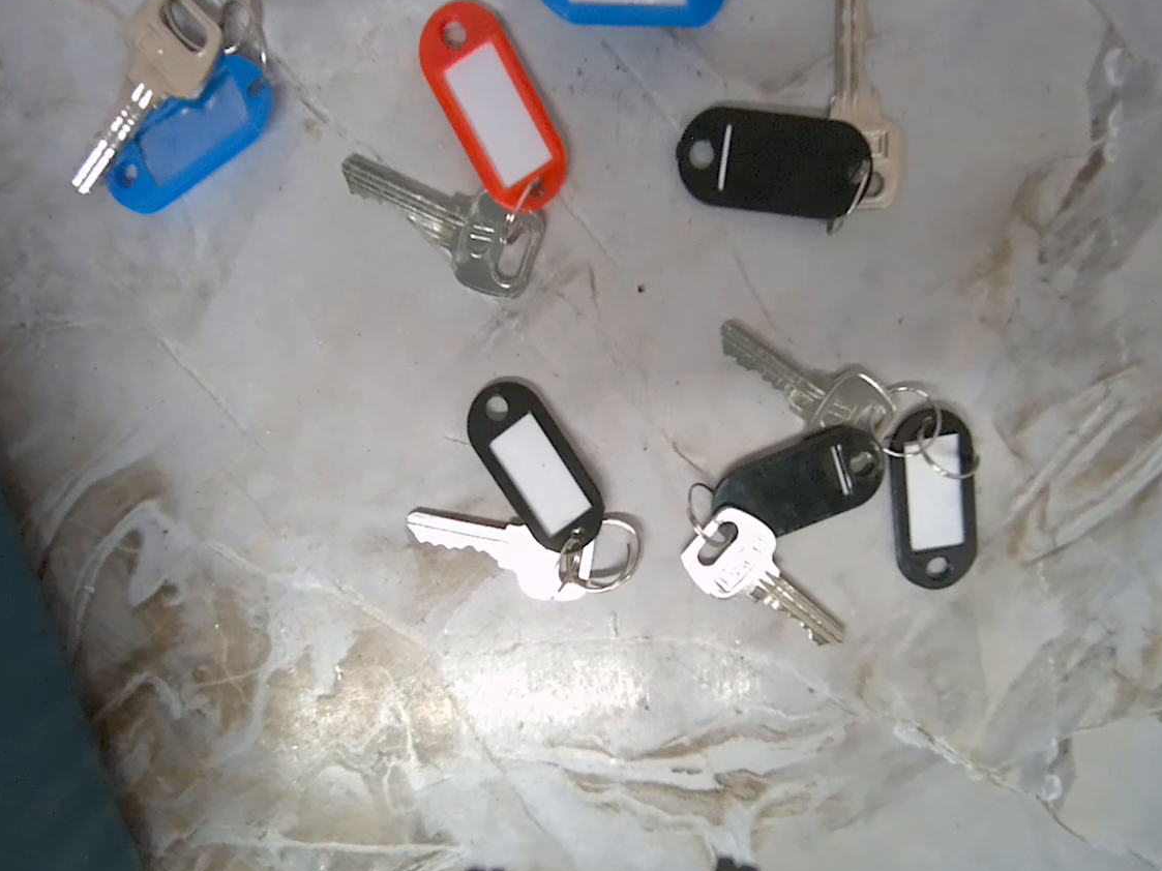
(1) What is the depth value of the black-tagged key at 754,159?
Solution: 0.174 metres
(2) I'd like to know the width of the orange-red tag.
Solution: 0.022 metres
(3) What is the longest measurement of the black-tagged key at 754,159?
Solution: 0.048 metres
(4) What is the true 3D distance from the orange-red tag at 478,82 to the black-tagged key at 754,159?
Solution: 0.070 metres
